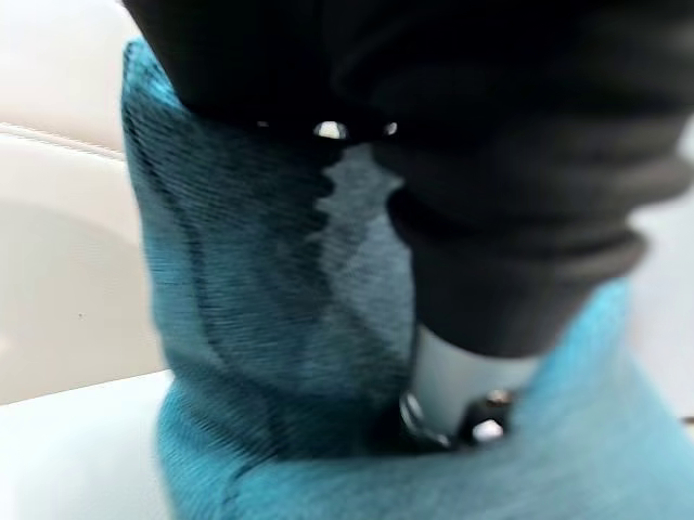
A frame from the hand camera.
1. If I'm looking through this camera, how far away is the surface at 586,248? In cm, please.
About 5.9 cm from the camera.
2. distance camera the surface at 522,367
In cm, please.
10.1 cm.
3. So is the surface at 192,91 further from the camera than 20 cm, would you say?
No
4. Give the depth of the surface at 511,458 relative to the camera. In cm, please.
Depth: 10.9 cm.
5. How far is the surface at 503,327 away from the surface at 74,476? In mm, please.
Close to 134 mm.
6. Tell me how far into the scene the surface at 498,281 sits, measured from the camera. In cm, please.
It's 6.6 cm away.
